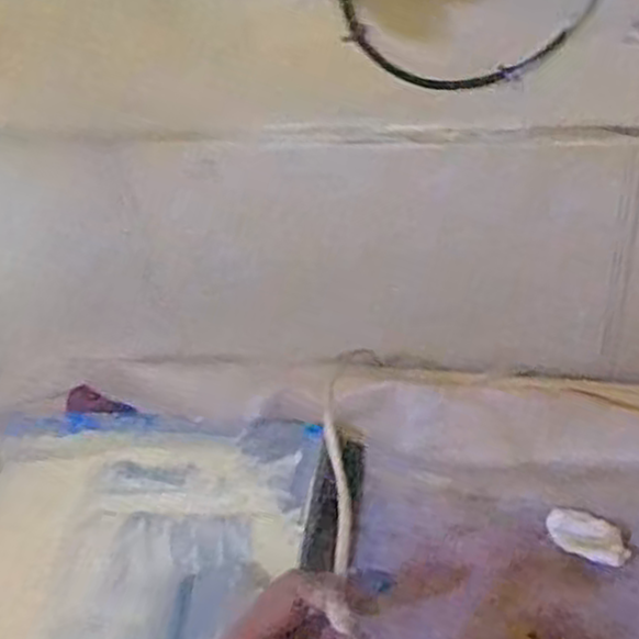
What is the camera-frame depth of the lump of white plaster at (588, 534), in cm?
63.7
